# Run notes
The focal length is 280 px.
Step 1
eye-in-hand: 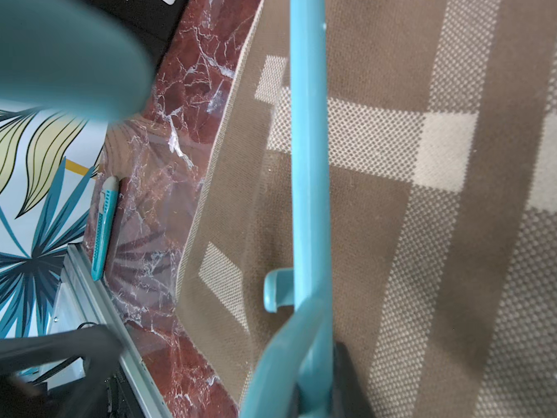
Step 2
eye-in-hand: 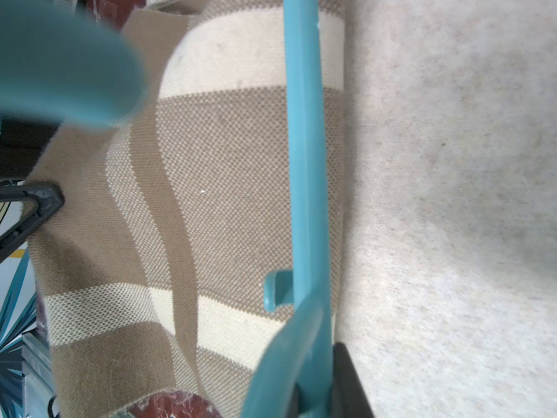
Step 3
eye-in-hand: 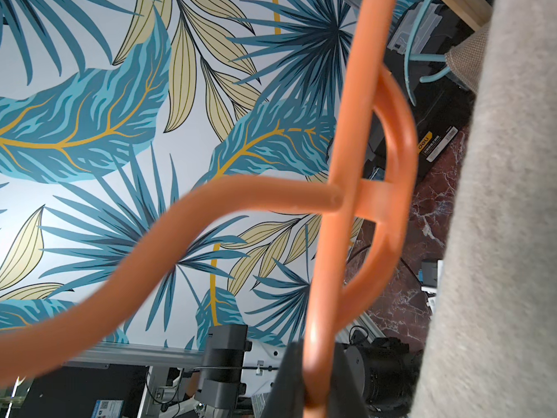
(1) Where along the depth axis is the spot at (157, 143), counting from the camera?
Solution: 68.5 cm
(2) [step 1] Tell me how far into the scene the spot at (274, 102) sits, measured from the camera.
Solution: 19.9 cm
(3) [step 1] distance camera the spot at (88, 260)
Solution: 55.3 cm
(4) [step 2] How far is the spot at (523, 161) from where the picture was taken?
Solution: 11.0 cm
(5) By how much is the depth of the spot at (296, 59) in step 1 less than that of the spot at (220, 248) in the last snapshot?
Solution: 72.0 cm
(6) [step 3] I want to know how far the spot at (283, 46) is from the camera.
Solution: 69.5 cm
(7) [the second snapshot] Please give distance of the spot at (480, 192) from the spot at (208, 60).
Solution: 14.4 cm
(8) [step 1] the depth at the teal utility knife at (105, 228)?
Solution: 47.2 cm
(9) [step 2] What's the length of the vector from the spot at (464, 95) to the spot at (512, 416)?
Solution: 14.3 cm
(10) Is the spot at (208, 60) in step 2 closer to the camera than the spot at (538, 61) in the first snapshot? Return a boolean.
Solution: False
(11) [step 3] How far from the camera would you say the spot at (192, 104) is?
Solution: 68.0 cm
